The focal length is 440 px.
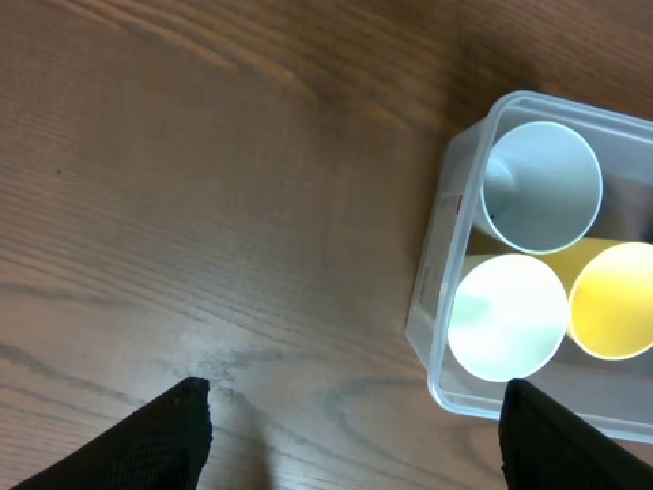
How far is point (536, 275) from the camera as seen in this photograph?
10.06 inches

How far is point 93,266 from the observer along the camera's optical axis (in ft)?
1.046

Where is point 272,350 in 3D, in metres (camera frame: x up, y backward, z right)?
(-0.079, -0.336, -0.040)

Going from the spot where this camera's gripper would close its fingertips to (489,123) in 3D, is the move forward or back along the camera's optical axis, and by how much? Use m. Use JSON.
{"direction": "forward", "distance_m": 0.147}

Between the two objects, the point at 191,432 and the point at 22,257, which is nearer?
the point at 191,432

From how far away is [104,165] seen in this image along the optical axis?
31.2 cm

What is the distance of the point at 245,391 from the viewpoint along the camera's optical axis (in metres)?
0.337

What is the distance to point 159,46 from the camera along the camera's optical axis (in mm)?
308

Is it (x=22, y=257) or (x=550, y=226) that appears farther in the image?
(x=22, y=257)

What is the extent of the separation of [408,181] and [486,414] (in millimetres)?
171

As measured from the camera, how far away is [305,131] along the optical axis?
0.323 metres

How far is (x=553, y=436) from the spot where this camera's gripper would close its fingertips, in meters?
0.041

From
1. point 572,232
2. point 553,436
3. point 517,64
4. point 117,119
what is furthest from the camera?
point 517,64

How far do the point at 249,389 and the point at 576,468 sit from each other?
0.987 feet

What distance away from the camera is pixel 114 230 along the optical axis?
1.042ft

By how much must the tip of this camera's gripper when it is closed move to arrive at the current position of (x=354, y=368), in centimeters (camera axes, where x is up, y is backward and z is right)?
(-6.2, -24.8, 1.8)

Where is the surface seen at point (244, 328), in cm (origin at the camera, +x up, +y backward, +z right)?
(-6.2, -33.3, -6.0)

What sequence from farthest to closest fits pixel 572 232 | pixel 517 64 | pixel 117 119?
pixel 517 64 > pixel 117 119 > pixel 572 232

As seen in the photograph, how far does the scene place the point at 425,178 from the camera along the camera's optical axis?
334mm

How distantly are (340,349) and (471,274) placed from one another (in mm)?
129

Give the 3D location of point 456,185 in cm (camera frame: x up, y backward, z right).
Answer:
(3.9, -28.6, 8.6)

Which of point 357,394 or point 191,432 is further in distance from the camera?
point 357,394

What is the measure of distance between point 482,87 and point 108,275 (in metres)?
0.308

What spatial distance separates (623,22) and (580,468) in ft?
1.311

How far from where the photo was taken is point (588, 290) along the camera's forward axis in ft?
0.911

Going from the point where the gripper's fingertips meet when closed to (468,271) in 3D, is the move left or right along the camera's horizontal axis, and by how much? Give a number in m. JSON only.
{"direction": "right", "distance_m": 0.080}

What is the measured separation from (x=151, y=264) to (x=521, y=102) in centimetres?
26.5
